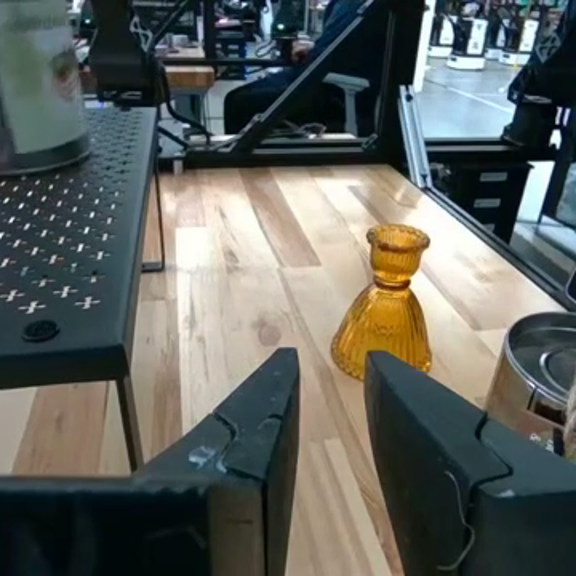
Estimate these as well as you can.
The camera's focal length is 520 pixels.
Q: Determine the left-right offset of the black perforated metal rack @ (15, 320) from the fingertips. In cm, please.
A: 9.0 centimetres left
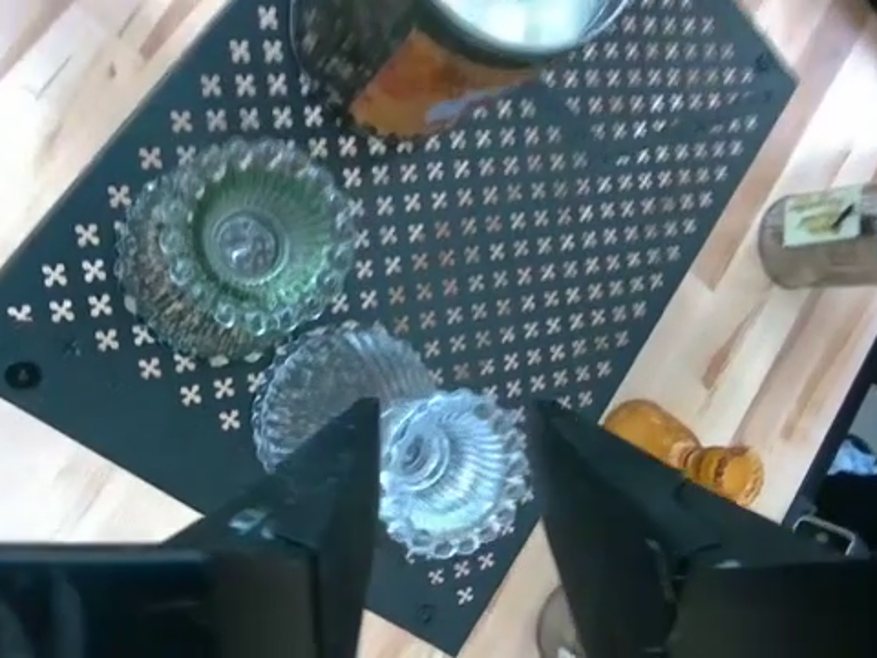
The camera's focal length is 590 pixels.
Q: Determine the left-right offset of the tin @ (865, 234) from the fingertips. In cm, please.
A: 31.0 centimetres right
